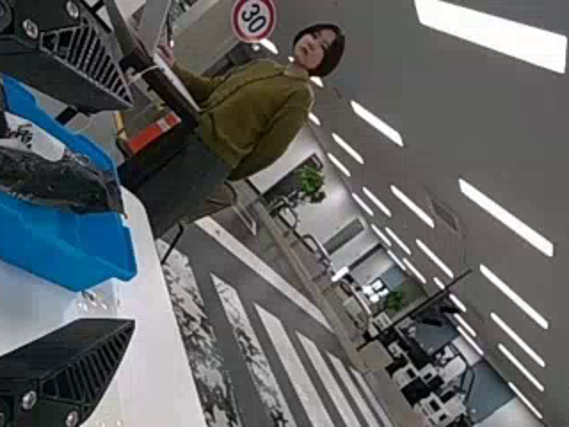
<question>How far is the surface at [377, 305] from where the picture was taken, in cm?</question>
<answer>674.1 cm.</answer>
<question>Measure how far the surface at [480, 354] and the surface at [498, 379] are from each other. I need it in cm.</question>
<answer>Straight line: 58.1 cm.</answer>
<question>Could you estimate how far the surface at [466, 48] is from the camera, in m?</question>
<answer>Depth: 3.052 m.</answer>
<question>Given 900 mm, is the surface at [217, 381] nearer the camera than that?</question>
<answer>No.</answer>
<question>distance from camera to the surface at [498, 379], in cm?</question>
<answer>Approximately 753.9 cm.</answer>
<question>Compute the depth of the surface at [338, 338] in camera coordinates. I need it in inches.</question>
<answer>Looks like 261.6 in.</answer>
